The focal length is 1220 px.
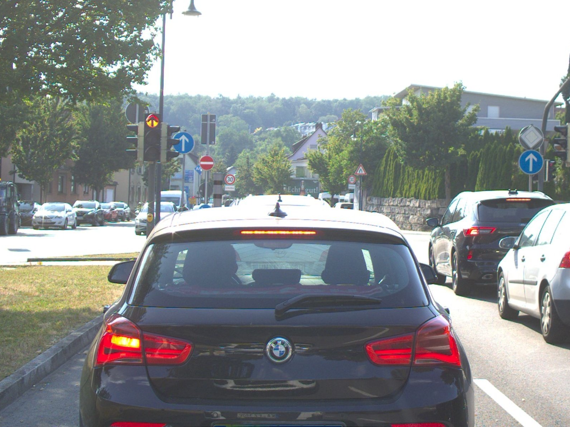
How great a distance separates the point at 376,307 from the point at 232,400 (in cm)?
81

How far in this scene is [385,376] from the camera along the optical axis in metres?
4.97

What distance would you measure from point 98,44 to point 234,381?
11.7m

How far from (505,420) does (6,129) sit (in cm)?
5555

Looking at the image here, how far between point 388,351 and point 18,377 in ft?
16.6

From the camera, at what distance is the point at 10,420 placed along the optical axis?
8.16 meters

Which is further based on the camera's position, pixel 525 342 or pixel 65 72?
pixel 65 72

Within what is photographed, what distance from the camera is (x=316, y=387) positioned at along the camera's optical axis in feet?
16.0

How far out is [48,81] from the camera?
1600 centimetres

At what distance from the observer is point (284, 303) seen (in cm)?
536

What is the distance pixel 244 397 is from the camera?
190 inches

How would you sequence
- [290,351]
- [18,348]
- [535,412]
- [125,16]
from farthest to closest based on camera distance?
[125,16]
[18,348]
[535,412]
[290,351]

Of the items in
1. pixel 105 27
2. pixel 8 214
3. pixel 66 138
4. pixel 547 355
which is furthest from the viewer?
pixel 66 138

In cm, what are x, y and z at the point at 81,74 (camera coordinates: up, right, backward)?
(186, -274, -1642)

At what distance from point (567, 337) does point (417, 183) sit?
200 ft

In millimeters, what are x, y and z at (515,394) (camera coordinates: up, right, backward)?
(-1391, 1784, -9462)

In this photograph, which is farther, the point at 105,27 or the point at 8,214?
the point at 8,214

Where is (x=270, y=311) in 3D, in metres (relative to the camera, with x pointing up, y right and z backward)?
(-0.40, -0.06, -5.02)

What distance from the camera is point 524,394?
375 inches

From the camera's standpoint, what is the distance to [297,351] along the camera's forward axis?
490cm

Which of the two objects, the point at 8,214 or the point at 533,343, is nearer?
the point at 533,343

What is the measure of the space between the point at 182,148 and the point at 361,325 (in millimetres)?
24373

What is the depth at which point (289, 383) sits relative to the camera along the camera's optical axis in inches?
192
